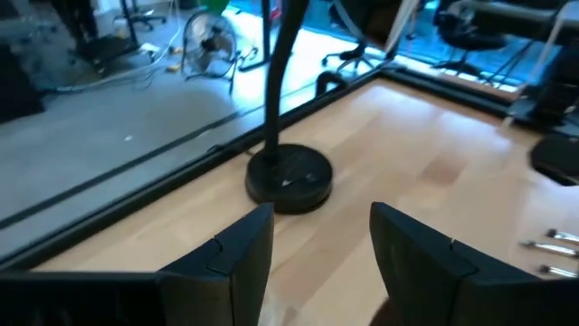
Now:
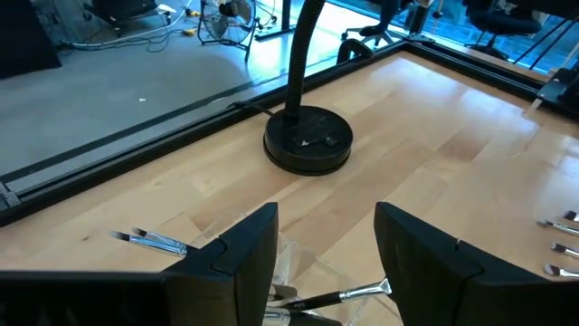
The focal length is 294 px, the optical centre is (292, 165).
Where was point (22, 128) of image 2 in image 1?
[4, 177]
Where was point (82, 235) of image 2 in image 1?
hidden
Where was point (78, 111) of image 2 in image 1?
[63, 155]
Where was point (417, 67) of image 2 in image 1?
[393, 93]
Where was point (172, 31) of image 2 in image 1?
[156, 68]
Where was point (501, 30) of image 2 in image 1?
[472, 46]
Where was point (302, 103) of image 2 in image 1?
[281, 142]
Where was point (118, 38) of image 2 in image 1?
[103, 79]
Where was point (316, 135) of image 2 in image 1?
[296, 173]
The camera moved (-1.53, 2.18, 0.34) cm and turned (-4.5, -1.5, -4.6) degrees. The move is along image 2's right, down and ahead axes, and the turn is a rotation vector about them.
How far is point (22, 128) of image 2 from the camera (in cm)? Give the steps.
Same point in image 1: (4, 177)
Lens distortion: small
Corrected for the turn = (4, 177) rotated by (4.5, 1.5, 4.6) degrees = (19, 132)
Parallax in y = 132 − 128 = 4 px, too small to triangulate
Depth by eye ≈ 164.7 cm
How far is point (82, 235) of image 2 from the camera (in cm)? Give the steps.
Same point in image 1: hidden, so can't triangulate
Depth by eye ≈ 29.9 cm
